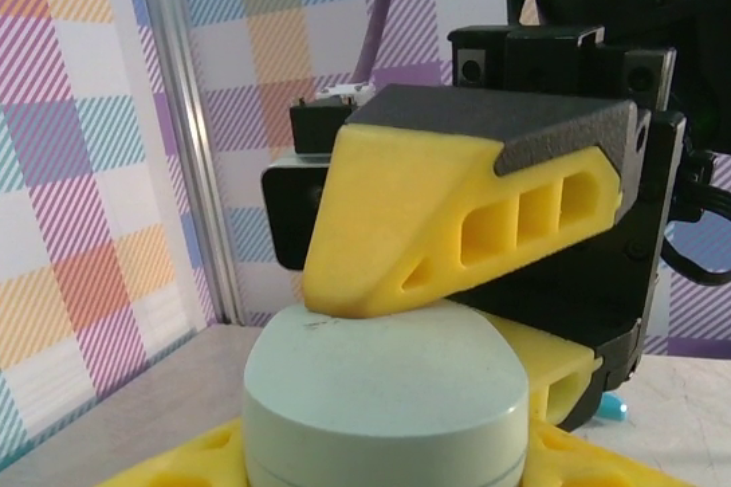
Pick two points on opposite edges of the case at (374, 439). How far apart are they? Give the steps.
Real size ≈ 3.6 cm
Opposite edges: (243, 439), (529, 439)
Size in pixels = 529 − 243 = 286 px
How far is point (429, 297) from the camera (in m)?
0.088
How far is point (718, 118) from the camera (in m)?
0.197
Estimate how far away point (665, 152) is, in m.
0.120
